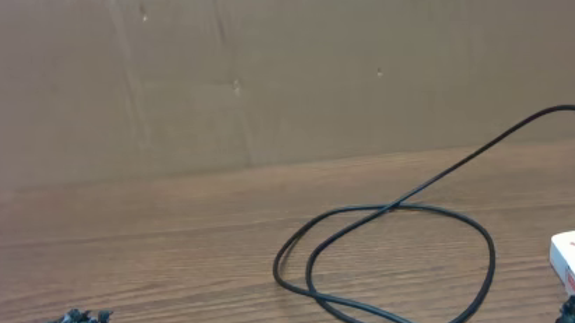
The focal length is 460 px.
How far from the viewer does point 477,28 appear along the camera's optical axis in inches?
21.28

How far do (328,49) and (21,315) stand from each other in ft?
1.433

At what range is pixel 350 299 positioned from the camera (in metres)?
0.353

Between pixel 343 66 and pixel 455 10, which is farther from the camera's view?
pixel 343 66

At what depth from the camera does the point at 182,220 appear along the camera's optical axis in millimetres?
550

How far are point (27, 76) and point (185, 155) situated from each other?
24.1 centimetres

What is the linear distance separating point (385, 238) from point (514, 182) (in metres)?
0.177

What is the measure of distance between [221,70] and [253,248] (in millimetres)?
263

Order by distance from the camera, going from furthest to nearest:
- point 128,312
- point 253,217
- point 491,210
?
1. point 253,217
2. point 491,210
3. point 128,312

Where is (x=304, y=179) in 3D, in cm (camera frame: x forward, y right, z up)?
(59.1, 2.3, -2.4)

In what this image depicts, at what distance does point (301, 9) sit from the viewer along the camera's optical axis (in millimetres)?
568

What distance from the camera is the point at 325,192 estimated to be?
0.551 m

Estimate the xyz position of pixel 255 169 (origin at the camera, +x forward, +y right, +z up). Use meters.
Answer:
(0.648, -0.043, -0.012)

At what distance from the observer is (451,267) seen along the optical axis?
1.246 ft

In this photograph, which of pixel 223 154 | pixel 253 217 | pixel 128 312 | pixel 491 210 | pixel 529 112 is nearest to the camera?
pixel 128 312

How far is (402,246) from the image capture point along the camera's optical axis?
0.421 metres

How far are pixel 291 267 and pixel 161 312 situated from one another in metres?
0.119

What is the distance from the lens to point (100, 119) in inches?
26.55

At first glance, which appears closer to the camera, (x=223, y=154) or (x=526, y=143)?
(x=526, y=143)

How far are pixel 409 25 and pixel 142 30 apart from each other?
0.344 meters

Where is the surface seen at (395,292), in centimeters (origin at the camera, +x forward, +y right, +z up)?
(36.6, 8.9, -10.9)

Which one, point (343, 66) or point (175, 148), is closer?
point (343, 66)

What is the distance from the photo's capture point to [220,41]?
0.601 meters
